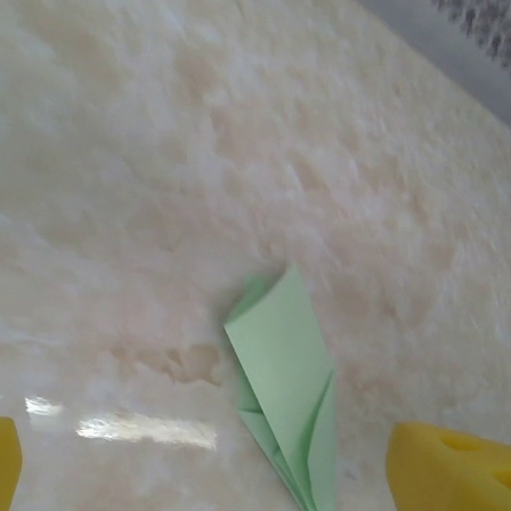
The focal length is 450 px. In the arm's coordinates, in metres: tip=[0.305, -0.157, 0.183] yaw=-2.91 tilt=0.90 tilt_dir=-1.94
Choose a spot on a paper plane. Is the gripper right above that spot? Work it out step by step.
Paper plane: pixel (290, 382)
Going straight down, the gripper lands at: (11, 412)
Offset right in the image ≈ 0.188 m
Offset up in the image ≈ 0.018 m
Image right, in the arm's axes = (cos(yaw), sin(yaw)) = (cos(-2.91), sin(-2.91)) = (-0.973, -0.230)
Image up, in the arm's axes = (-sin(yaw), cos(yaw)) = (0.230, -0.973)
Move = offset right · image right + offset up · image up = 0.188 · (-0.973, -0.230) + 0.018 · (0.230, -0.973) = (-0.179, -0.061) m
Goal = tip + move = (0.305, -0.157) + (-0.179, -0.061) = (0.126, -0.218) m
Length of the move = √((-0.179)² + (-0.061)²) = 0.189 m
Lined up (within 0.02 m)? 0.189 ≥ 0.02, so no
